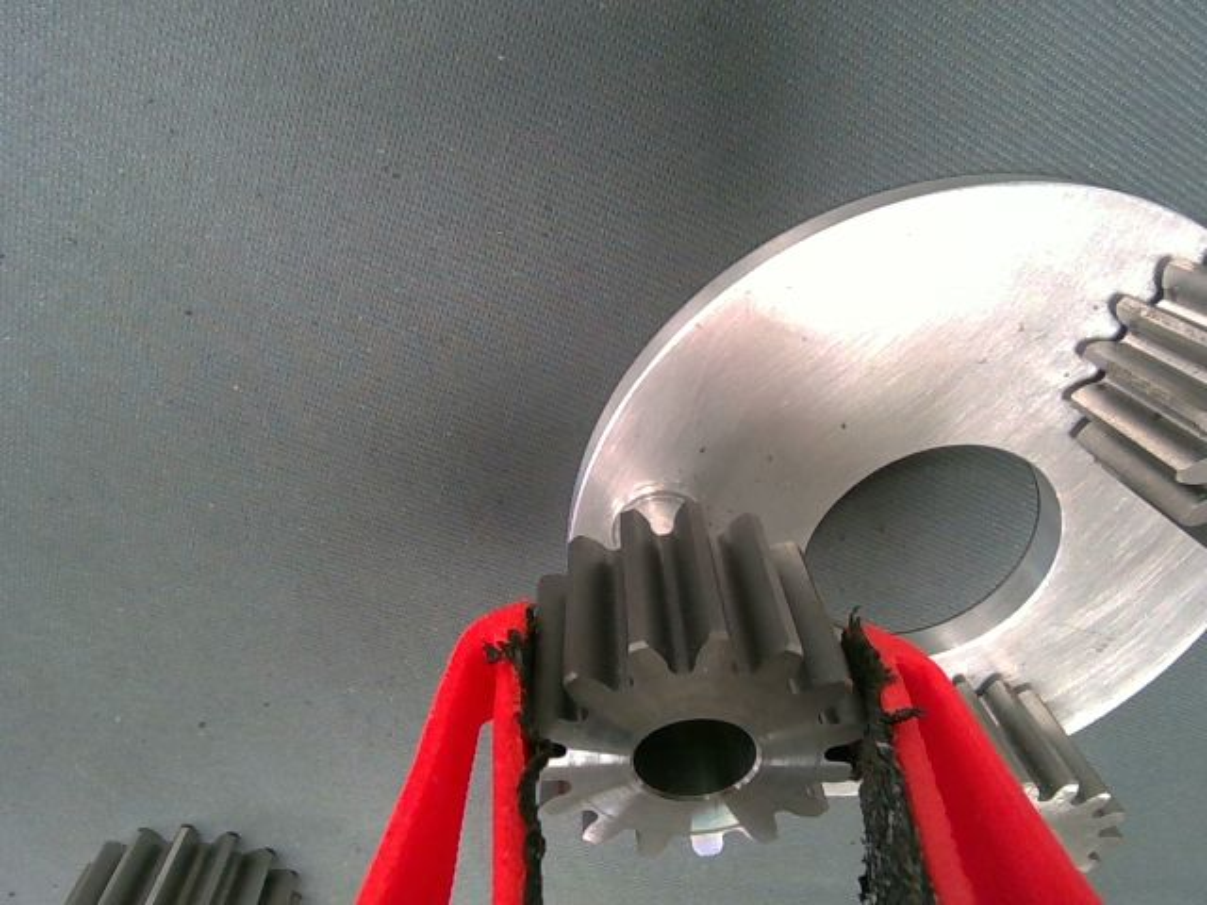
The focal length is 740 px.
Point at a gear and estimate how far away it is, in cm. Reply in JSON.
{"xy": [693, 692], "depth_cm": 8.0}
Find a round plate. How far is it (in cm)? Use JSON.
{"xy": [919, 319], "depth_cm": 11.6}
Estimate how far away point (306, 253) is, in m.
0.11
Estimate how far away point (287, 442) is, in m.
0.12
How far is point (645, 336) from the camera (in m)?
0.12
